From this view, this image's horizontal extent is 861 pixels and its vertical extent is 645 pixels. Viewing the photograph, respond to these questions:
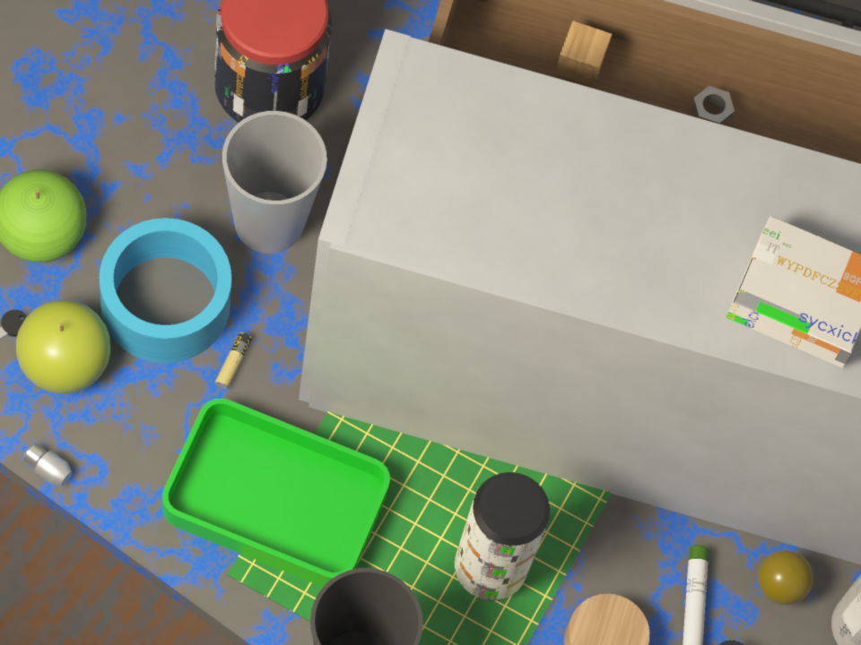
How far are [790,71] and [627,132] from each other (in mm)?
167

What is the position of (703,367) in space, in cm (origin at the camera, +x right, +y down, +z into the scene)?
(17.7, 2.9, 172.9)

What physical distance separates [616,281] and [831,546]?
33.9 cm

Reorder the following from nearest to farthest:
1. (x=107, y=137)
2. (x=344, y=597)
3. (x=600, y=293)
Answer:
1. (x=600, y=293)
2. (x=344, y=597)
3. (x=107, y=137)

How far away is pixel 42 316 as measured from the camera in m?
1.920

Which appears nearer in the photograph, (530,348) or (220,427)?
(530,348)

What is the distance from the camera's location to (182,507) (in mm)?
1930

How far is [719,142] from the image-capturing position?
1771 millimetres

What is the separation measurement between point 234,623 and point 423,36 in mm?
503

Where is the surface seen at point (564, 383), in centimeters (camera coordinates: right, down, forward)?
(9.1, 4.2, 181.1)

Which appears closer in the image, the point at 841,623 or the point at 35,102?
the point at 841,623

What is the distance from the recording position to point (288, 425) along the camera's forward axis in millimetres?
1937

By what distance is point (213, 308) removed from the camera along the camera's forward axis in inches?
76.62

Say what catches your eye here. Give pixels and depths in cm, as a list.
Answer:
- can (501,536): 180.4 cm
- block (583,54): 185.3 cm

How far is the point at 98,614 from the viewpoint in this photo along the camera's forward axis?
2.826 m

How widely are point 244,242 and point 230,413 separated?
14.3cm

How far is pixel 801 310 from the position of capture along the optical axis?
1699mm

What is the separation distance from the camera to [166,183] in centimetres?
203.5
